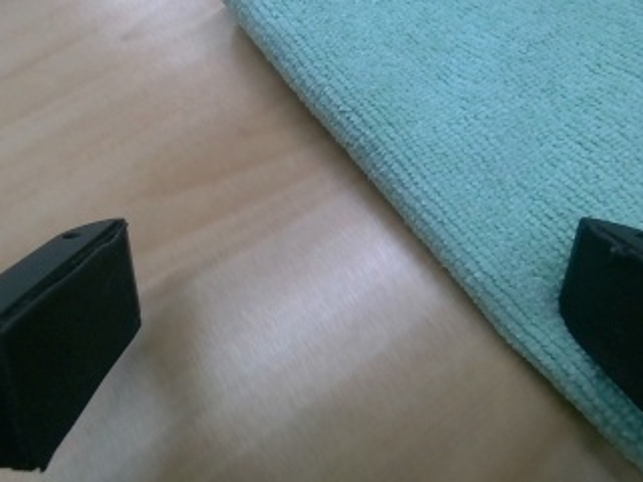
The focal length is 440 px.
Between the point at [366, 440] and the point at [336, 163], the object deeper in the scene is the point at [336, 163].
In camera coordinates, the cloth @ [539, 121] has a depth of 10.5 cm.
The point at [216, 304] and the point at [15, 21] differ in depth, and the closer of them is the point at [216, 304].
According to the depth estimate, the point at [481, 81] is 11.1 cm from the camera.
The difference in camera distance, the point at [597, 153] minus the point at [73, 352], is 3.4 cm.
